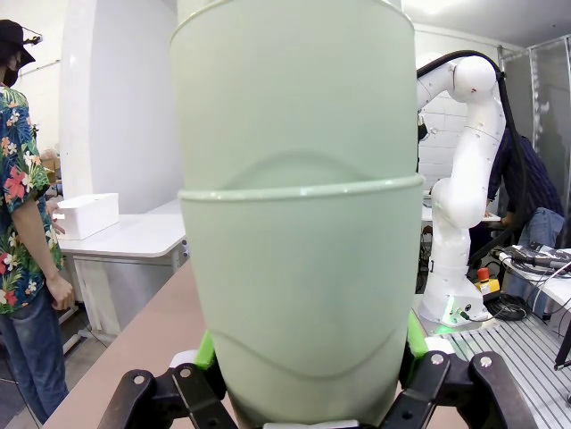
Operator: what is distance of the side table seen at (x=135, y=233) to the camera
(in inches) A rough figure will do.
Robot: Close to 52 inches.
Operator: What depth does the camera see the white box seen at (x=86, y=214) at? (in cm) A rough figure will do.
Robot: I'd estimate 124 centimeters.
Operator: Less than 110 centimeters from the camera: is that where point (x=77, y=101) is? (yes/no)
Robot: no
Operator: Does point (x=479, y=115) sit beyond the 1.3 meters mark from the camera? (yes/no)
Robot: no
